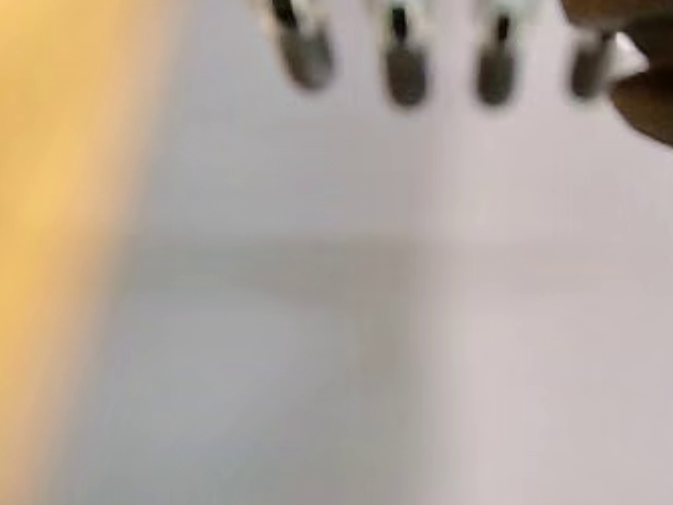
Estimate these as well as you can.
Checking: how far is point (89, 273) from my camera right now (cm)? 20.8 cm.
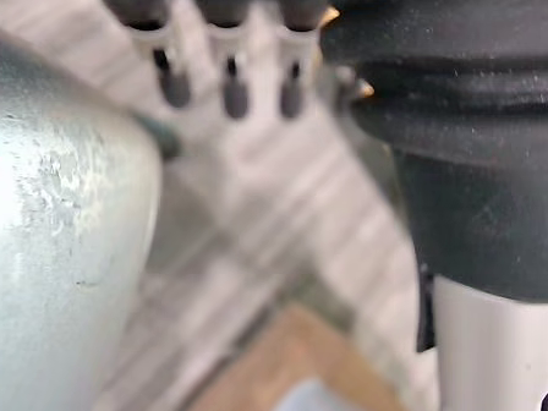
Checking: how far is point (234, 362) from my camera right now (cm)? 64.0 cm.
